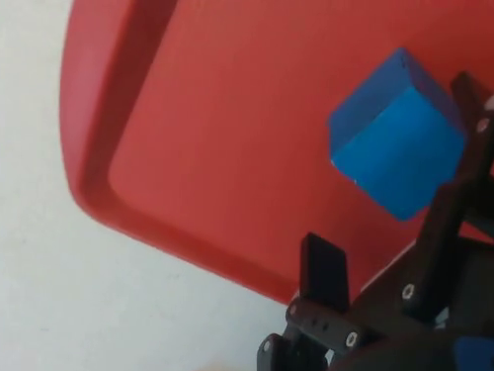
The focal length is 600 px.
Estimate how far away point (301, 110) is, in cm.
30.5
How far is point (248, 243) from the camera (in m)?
0.358
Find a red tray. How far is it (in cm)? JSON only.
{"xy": [199, 103], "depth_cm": 30.4}
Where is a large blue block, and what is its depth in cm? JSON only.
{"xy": [396, 131], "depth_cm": 25.6}
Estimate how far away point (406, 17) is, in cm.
27.6
